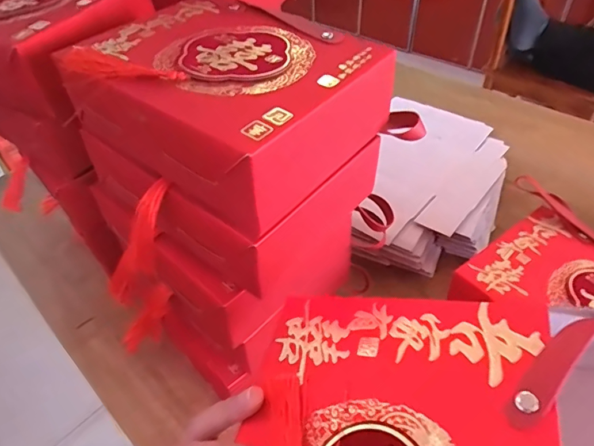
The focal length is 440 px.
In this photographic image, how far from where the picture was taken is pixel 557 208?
0.411 m

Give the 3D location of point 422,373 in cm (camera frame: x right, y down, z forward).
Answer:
(5.5, 6.6, 19.5)

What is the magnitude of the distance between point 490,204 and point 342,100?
0.365 m

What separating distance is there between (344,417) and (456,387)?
0.162 ft

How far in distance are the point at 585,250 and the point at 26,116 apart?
1.569ft

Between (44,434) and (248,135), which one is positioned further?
(44,434)

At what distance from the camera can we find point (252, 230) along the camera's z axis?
238 mm

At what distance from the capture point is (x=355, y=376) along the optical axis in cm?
20.6

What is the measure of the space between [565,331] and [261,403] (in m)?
0.137

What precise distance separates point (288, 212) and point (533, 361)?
0.141 m

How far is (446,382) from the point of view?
188mm

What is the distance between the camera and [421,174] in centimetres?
56.6

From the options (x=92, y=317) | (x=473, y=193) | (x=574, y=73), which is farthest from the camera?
(x=574, y=73)

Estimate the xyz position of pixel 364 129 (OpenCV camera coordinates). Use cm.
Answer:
(4.3, -6.1, 28.0)

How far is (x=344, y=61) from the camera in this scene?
257 millimetres

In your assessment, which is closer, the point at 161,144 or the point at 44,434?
the point at 161,144

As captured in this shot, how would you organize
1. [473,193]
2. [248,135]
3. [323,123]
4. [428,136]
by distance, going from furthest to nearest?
[428,136] > [473,193] > [323,123] > [248,135]

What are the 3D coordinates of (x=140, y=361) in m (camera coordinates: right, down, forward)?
(-0.148, 0.130, 0.426)

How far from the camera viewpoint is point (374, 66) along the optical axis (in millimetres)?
257

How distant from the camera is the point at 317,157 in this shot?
24.9 cm

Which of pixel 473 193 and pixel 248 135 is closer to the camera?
pixel 248 135

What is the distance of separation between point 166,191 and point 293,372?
0.135m

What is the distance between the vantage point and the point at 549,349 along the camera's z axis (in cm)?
17.9
